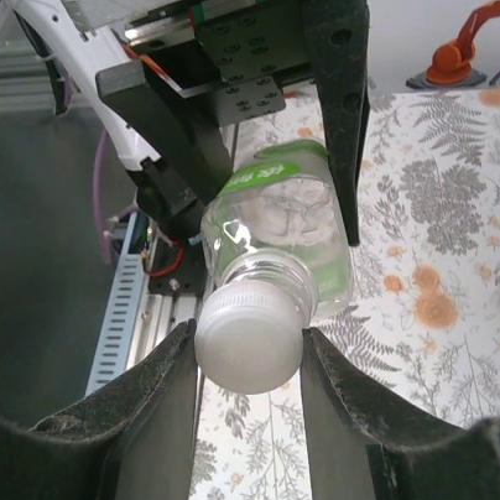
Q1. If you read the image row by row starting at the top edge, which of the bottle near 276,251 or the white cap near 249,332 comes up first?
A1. The bottle

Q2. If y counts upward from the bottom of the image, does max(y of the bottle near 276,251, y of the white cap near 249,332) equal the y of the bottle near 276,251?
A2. Yes

